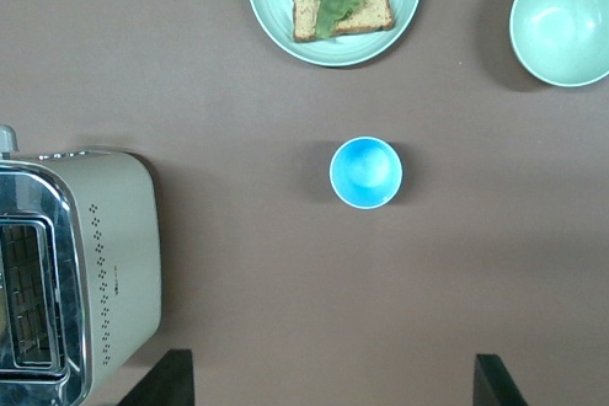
Input: how far left-right is the bright cup located at 366,172 relative to the hand
I need it in centimeters.
Output: right: 1.1
Input: How far is the toaster located at 102,268 displaced sideways from the gripper fingers? I need it in centimeters.
Output: left: 25.0
Input: Determine, in the wrist camera frame, whether the TCP must shift up or down to point straight at the bright cup located at 366,172.
Output: up
Input: What is the projected distance from the fingertips to the bright cup located at 366,172 along the approach direction? I need it in centimeters. Digits only.
Output: 42.4
